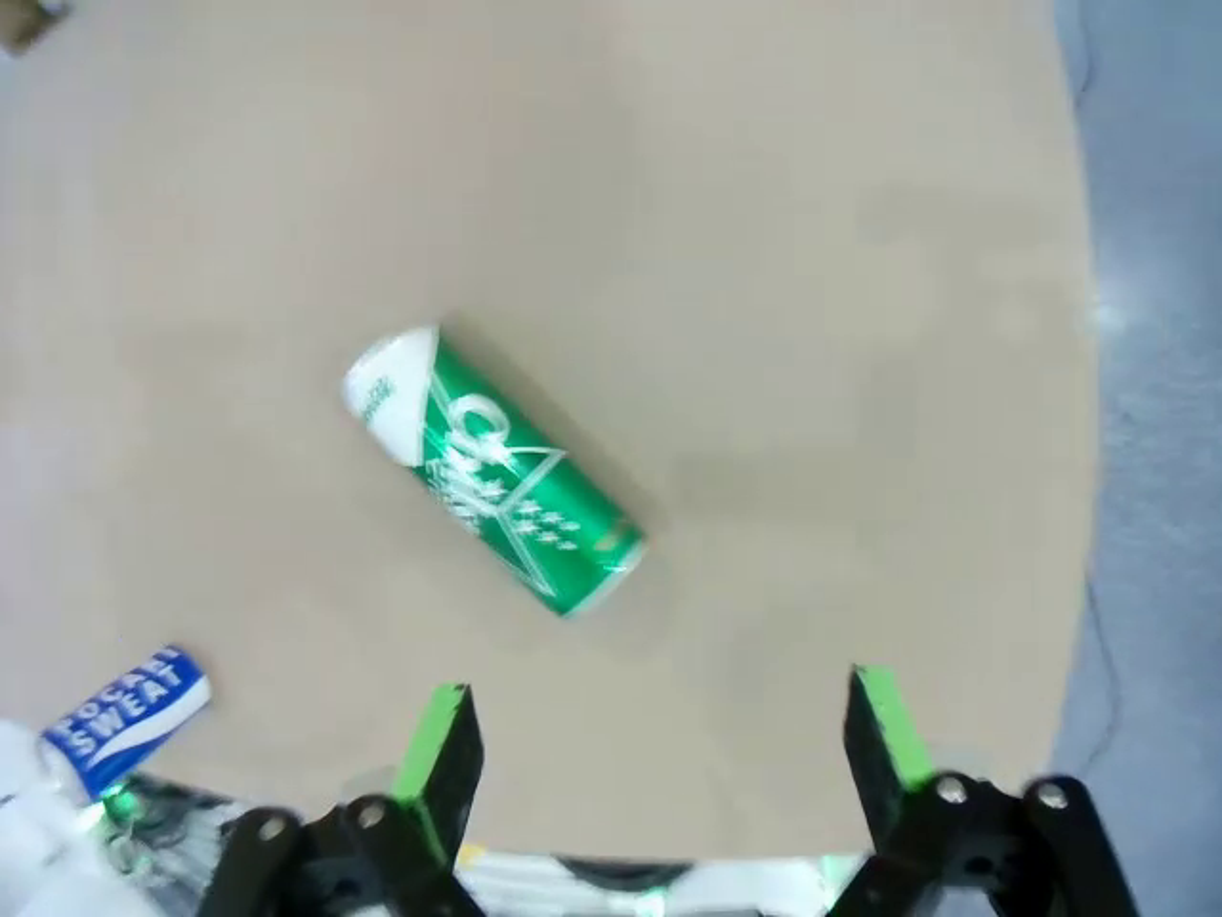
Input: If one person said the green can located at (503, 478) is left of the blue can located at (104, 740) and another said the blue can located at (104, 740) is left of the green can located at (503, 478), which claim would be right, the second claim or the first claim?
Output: the second claim
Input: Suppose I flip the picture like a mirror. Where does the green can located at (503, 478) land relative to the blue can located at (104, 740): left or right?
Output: left
